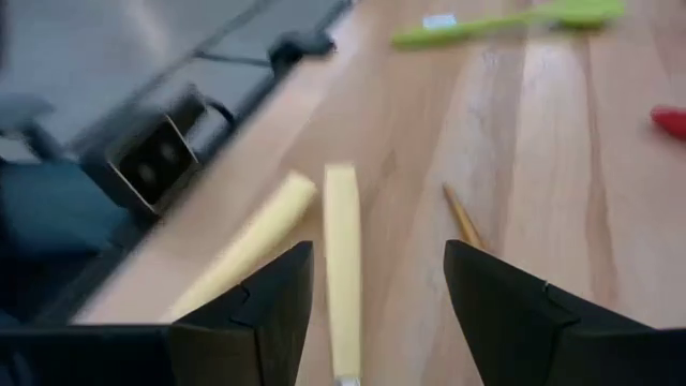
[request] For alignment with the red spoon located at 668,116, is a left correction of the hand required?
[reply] Nope
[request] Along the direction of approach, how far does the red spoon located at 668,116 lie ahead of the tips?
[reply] The red spoon located at 668,116: 4.5 in.
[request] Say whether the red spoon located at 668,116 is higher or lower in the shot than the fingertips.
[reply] The red spoon located at 668,116 is higher in the shot.
